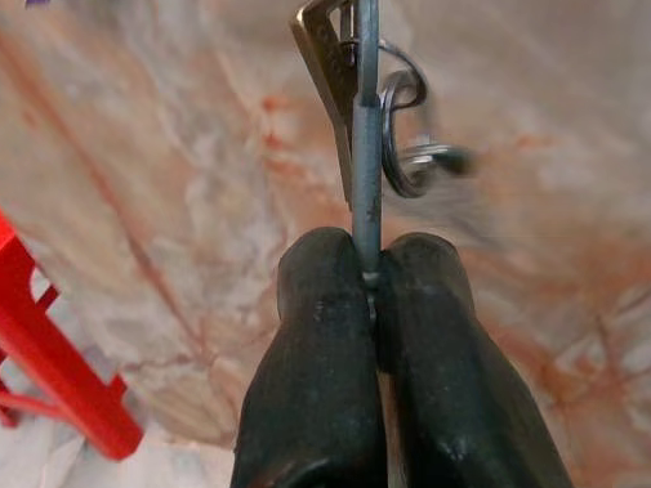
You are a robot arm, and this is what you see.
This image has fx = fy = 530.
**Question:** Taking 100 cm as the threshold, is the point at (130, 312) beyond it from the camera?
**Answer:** no

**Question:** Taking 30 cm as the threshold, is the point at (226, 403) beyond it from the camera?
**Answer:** yes

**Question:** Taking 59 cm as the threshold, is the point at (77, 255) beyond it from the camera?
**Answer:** no

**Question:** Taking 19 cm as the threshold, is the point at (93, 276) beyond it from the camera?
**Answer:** yes

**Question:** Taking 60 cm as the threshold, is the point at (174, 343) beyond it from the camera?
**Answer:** no

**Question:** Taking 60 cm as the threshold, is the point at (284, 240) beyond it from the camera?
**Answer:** no

